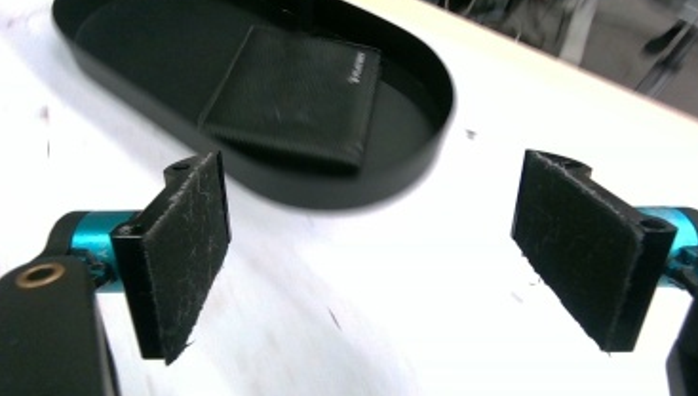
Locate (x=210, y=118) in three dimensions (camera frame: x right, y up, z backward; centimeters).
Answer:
(-8.1, 4.6, -24.0)

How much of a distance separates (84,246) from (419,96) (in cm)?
24.2

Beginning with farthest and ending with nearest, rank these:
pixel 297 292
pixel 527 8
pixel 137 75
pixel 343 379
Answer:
pixel 527 8, pixel 137 75, pixel 297 292, pixel 343 379

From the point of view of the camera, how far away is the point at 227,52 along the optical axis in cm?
30.3

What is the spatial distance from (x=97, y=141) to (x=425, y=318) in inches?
8.41

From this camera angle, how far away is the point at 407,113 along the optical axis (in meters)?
0.277

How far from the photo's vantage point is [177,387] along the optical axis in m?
0.170

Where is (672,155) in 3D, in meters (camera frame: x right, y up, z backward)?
(0.212, 0.028, -0.276)

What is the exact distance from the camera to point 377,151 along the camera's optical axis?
0.837 feet

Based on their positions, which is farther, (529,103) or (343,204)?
(529,103)

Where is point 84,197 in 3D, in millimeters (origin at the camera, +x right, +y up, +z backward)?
(-144, 1, -221)

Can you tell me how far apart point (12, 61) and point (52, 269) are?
0.994 feet

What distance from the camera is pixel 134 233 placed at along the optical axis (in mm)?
71

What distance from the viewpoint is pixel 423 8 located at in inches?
15.43

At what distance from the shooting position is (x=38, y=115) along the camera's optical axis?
0.254 m

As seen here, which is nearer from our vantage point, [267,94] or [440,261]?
[440,261]

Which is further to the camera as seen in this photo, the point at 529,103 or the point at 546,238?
the point at 529,103

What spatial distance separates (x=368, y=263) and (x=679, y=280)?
0.143 m

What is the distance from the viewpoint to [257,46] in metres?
0.283

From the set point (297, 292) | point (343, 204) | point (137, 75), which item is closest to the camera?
point (297, 292)

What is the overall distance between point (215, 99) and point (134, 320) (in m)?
0.198

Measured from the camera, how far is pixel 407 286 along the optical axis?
205 mm
